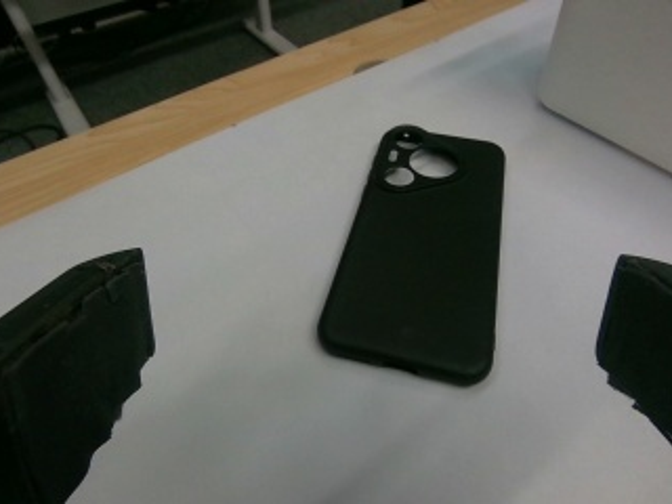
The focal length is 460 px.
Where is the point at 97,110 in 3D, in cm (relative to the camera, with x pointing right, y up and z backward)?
(-76.6, 45.6, -145.1)

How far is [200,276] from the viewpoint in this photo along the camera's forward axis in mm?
236

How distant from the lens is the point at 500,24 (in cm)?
41.5

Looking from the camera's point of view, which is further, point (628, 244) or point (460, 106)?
point (460, 106)

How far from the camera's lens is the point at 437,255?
9.00 inches

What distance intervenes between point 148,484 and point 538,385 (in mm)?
164

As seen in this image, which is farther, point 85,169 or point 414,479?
point 85,169

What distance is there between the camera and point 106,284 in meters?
0.075

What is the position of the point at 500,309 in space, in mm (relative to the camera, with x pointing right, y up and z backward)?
(79, -28, -220)

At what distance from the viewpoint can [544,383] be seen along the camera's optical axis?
19.6 cm

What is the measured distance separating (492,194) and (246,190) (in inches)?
5.65

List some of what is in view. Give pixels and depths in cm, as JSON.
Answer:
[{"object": "black phone case", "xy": [421, 257], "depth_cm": 22.8}]

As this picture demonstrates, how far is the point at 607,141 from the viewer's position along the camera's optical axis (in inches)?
11.88

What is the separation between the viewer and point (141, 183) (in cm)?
28.3

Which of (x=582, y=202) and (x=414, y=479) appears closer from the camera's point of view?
(x=414, y=479)

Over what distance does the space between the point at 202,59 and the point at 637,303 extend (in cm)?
179.8

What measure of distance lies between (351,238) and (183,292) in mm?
90

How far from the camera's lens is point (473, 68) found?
1.194 ft
